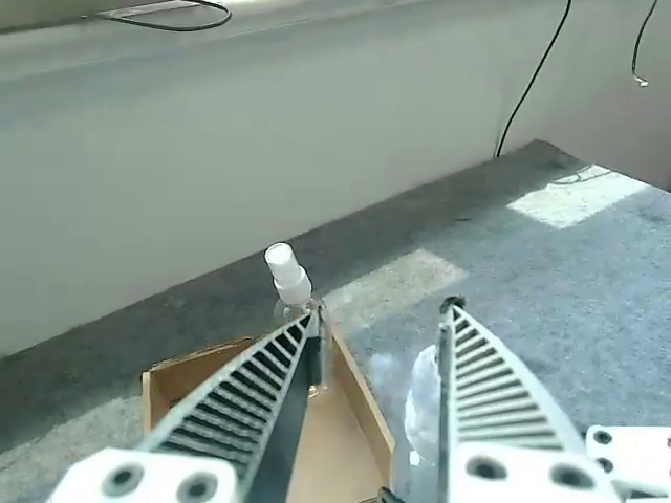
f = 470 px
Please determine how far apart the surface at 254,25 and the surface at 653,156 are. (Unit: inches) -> 42.1 in or so.
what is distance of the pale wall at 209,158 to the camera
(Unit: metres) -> Its depth is about 0.476 m.
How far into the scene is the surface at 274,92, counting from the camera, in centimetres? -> About 48.3 cm from the camera.
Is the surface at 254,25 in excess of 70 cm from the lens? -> No.
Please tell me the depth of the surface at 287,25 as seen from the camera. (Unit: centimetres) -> Its depth is about 45.8 cm.
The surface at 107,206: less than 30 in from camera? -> Yes.
